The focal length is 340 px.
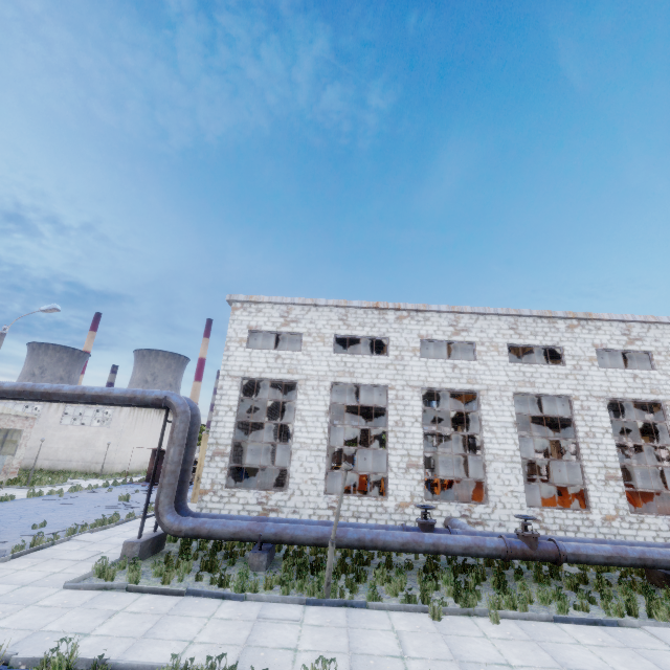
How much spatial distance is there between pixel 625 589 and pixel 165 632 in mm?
12608

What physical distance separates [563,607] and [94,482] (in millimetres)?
35409

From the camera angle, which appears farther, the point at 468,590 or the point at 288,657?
the point at 468,590

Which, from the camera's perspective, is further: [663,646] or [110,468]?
[110,468]

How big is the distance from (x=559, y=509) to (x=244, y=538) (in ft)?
44.8

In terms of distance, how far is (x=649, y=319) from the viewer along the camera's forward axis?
17.5 meters

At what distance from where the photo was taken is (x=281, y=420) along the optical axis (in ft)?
108

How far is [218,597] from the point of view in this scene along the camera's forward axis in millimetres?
8266

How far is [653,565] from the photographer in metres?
10.3

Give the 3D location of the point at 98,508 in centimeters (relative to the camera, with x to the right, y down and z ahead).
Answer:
(-1304, 957, 1850)

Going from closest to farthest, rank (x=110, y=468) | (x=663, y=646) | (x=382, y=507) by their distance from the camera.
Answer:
(x=663, y=646) < (x=382, y=507) < (x=110, y=468)

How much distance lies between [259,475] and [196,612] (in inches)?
776

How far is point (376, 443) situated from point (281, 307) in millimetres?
20604

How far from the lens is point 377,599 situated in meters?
8.59

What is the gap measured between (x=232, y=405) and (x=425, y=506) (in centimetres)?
969

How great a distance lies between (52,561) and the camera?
10.1 m

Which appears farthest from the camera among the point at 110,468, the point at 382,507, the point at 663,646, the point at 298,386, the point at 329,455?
the point at 110,468

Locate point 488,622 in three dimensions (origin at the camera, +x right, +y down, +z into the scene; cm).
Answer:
(361, 677, 789)

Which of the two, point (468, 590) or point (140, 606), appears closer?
point (140, 606)

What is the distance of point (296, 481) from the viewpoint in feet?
49.9

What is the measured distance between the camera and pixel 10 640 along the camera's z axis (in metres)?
6.09

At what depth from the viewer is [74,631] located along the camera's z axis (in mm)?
6469

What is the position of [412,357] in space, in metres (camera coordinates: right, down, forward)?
(3.99, 1.15, 17.16)
